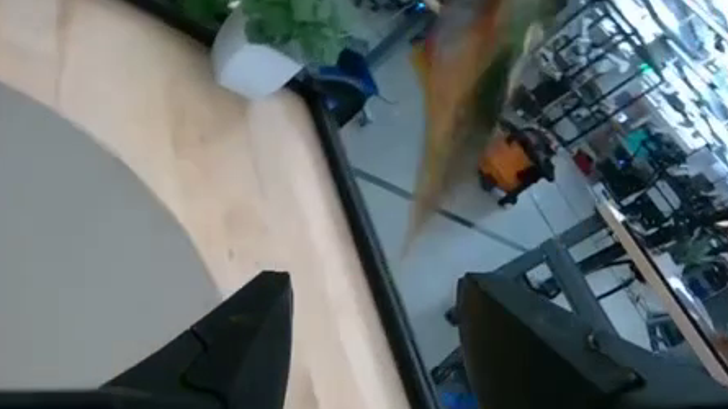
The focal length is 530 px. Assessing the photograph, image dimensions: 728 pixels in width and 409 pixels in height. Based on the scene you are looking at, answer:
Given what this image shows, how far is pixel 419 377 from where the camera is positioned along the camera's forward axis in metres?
0.467

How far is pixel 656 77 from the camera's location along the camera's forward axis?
432.8 cm

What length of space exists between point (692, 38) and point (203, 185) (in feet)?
16.033

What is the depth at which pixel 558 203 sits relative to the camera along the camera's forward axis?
4391 mm

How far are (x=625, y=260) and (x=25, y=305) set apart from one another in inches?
123.84

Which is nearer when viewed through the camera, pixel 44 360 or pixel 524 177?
pixel 44 360

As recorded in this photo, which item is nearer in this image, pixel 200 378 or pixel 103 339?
pixel 200 378

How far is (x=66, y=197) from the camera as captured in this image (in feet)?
1.022

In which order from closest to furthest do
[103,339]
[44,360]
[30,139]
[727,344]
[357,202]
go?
1. [44,360]
2. [103,339]
3. [30,139]
4. [357,202]
5. [727,344]

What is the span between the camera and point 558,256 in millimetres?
2632

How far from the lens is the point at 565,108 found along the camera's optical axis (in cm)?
461.5

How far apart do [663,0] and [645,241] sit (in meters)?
2.836

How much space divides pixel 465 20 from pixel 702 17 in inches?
202.90

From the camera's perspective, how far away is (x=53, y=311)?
0.267 metres

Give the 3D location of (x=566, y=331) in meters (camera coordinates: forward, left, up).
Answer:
(0.077, -0.028, -0.018)

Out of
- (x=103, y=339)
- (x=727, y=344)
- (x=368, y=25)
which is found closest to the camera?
(x=103, y=339)

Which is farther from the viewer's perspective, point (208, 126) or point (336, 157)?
point (336, 157)

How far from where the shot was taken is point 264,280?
0.095 m

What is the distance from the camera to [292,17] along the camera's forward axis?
1.472ft

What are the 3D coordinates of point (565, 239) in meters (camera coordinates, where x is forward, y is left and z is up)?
(2.633, -0.967, -0.168)

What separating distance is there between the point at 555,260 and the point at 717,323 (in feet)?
2.403

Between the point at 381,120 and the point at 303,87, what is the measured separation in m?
2.674

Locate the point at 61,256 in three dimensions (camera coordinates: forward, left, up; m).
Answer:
(0.287, 0.173, -0.029)
